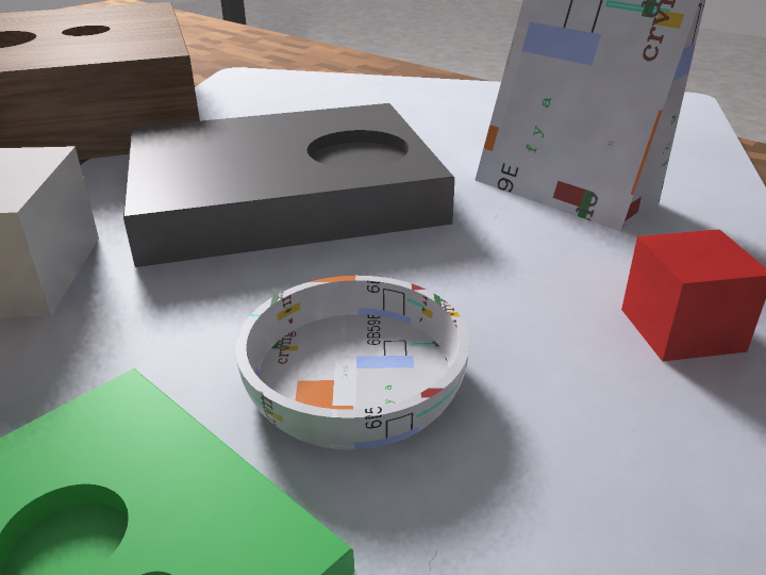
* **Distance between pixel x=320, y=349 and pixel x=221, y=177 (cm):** 10.7
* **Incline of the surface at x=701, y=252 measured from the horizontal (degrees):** 0
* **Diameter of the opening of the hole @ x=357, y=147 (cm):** 4.6
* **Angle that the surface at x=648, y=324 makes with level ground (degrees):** 90
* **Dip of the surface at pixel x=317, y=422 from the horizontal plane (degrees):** 87
